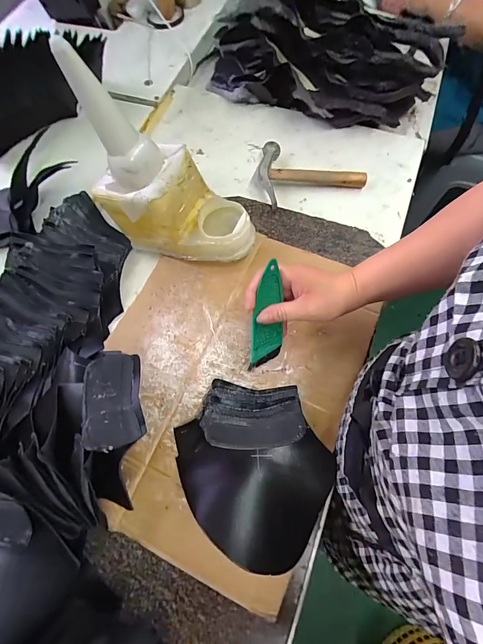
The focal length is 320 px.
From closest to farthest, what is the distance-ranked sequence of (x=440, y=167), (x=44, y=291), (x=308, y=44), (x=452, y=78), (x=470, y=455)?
(x=470, y=455)
(x=44, y=291)
(x=308, y=44)
(x=452, y=78)
(x=440, y=167)

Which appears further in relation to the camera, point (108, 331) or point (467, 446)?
point (108, 331)

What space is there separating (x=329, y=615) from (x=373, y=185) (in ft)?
4.00

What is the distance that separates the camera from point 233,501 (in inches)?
13.91

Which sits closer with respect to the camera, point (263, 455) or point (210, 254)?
point (263, 455)

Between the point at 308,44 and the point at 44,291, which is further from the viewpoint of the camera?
the point at 308,44

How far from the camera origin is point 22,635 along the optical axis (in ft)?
1.02

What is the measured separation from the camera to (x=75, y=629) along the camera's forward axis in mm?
332

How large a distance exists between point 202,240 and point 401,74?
1.528 feet

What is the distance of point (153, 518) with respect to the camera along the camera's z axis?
15.05 inches

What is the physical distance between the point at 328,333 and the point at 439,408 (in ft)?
0.84

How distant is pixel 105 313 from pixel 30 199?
0.29 m

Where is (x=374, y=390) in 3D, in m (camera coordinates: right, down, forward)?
(0.112, 0.057, 0.272)

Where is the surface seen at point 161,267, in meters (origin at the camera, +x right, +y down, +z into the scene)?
(-0.126, -0.086, 0.511)

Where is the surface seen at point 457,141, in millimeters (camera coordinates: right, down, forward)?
(616, -515, 925)

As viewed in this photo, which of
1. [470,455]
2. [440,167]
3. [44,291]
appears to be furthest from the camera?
[440,167]

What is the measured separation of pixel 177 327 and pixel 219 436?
16.7 centimetres

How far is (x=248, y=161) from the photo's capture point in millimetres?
612

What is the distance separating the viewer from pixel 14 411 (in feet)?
1.36

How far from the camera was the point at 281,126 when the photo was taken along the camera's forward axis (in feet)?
2.13

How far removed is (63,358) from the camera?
0.39 metres

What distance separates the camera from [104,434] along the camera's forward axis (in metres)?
0.31

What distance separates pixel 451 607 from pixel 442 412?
9.2 centimetres
